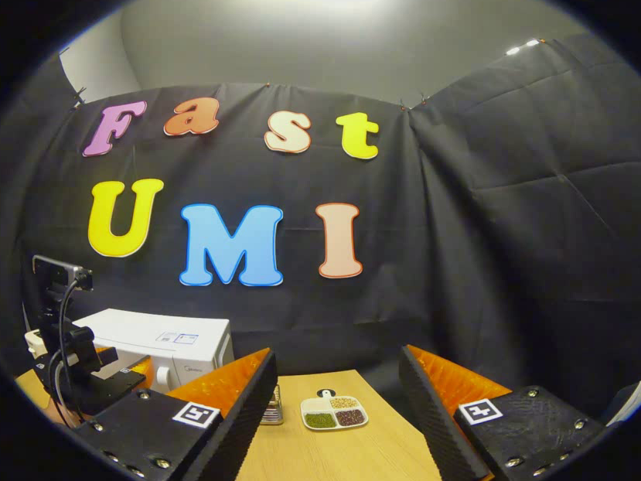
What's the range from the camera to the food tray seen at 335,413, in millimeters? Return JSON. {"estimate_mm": 471}
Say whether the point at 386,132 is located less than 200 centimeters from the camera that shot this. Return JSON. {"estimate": true}
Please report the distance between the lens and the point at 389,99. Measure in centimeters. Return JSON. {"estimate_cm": 113.9}
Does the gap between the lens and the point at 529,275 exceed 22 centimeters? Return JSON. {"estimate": true}
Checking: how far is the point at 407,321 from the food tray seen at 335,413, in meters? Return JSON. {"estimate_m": 0.468}
